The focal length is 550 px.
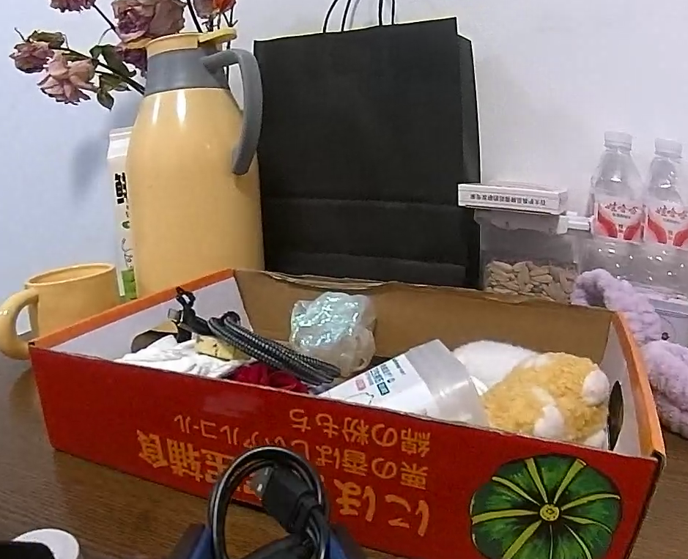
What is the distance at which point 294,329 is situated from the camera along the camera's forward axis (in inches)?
16.42

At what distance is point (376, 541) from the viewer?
0.217m

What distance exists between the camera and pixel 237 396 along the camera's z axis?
0.746 feet

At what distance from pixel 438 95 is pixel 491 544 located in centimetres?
46.6

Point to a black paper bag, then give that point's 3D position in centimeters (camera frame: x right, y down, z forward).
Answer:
(365,151), at (2.7, -14.5, 60.2)

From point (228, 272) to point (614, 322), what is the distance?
32.6cm

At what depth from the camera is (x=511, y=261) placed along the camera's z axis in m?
0.549

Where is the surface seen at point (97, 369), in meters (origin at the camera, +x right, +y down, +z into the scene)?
(-0.128, 0.044, 0.262)

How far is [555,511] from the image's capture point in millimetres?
181

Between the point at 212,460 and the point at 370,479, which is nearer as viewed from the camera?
the point at 370,479

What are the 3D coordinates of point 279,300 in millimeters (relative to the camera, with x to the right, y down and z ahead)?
(-57, 19, 481)

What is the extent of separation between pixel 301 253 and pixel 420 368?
0.415 meters

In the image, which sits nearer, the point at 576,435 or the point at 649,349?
the point at 576,435

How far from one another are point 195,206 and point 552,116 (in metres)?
0.431

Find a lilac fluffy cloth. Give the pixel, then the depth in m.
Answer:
(685, 385), 0.322 m

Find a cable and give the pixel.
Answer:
(267,526)

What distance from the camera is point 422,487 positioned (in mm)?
202

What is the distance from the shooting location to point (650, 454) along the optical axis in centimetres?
16.9

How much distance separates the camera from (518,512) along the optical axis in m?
0.187

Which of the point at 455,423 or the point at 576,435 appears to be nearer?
the point at 455,423
